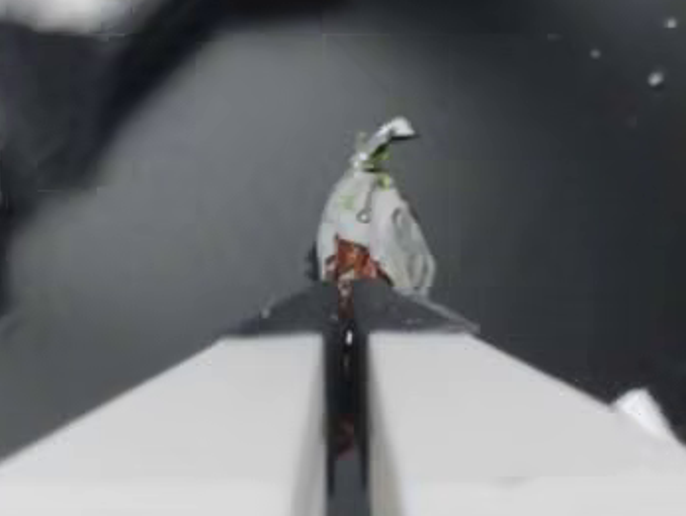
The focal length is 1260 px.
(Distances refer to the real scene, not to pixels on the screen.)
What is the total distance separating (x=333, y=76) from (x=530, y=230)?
145 millimetres

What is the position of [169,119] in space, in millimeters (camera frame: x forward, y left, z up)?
(600, 82, 66)

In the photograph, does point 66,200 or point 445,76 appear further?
point 66,200

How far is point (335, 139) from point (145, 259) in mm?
112

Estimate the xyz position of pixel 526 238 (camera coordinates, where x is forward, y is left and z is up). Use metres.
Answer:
(0.415, -0.061, 0.007)

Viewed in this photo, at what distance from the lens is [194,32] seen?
0.618 meters

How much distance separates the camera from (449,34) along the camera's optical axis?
48.8cm

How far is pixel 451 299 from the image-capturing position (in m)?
0.426

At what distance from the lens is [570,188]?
0.412 metres

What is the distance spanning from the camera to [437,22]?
19.52 inches

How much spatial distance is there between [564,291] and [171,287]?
204 millimetres

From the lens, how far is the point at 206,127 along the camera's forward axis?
574 mm

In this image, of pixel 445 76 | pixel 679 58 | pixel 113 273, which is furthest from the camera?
pixel 113 273

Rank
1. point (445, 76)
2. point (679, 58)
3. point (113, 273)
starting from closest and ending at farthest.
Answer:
point (679, 58)
point (445, 76)
point (113, 273)

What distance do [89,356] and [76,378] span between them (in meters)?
0.011

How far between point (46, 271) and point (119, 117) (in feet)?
0.279

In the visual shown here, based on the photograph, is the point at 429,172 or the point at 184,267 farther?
the point at 184,267

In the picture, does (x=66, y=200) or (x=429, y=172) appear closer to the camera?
(x=429, y=172)

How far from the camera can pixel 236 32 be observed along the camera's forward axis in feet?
1.944

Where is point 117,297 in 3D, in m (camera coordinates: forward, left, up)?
(0.565, 0.100, -0.018)

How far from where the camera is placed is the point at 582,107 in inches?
16.68

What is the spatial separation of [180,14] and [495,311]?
0.282 m

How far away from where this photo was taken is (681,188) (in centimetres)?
38.2
